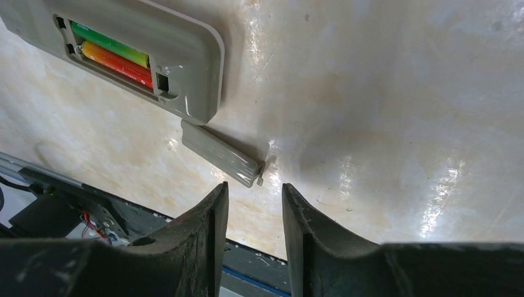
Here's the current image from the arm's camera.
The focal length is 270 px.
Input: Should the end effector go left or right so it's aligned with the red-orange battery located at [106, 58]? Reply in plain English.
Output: The side of the gripper that the red-orange battery located at [106, 58] is on is the left.
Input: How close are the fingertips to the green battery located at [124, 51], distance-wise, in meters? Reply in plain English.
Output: The gap between the jaw tips and the green battery located at [124, 51] is about 0.09 m.
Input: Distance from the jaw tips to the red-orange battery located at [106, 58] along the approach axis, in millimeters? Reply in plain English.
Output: The forward offset of the red-orange battery located at [106, 58] from the gripper's fingertips along the gripper's axis is 36 mm.
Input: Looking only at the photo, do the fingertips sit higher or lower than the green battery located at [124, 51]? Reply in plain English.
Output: The fingertips are lower in the photo.
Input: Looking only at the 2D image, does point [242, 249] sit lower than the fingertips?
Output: Yes.
